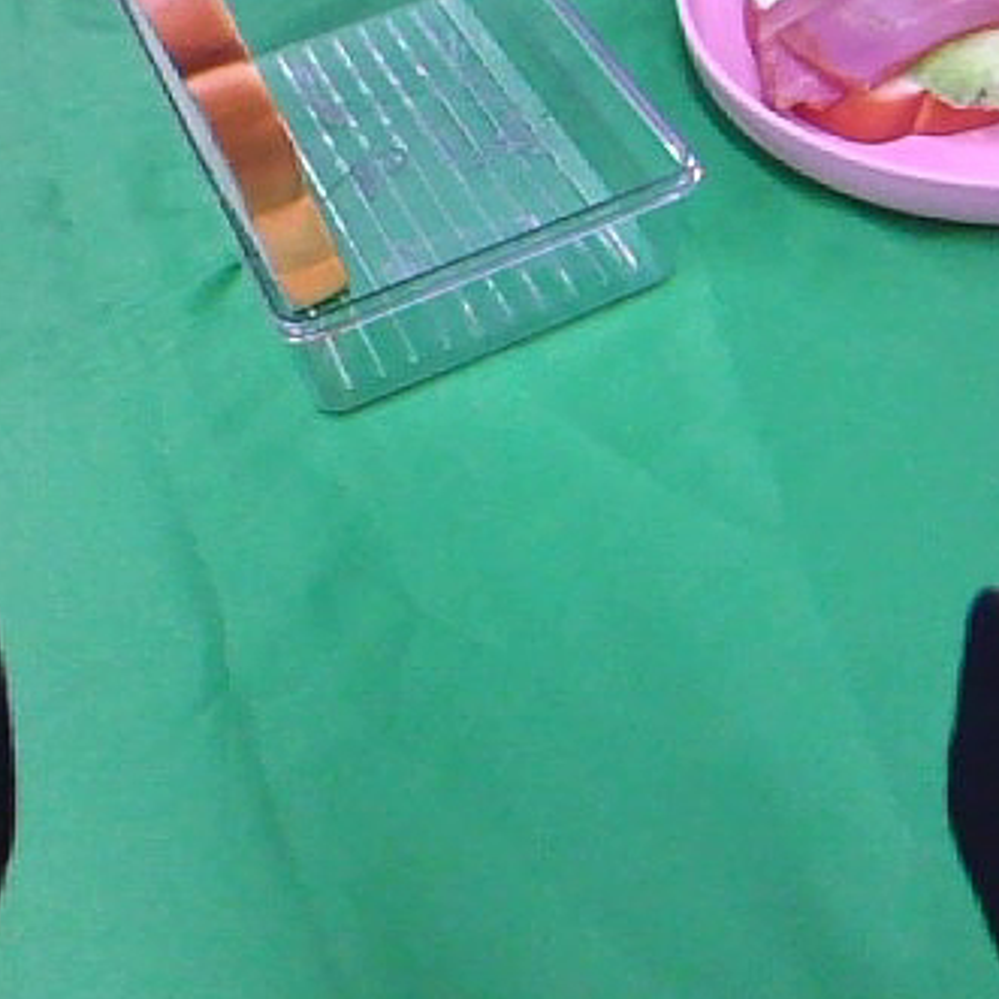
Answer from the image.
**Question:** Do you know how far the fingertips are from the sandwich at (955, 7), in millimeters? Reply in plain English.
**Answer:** 414 mm in a straight line.

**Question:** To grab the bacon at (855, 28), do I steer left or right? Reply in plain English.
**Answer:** My answer: right.

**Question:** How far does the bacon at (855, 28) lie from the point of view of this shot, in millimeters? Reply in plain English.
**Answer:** Close to 489 mm.

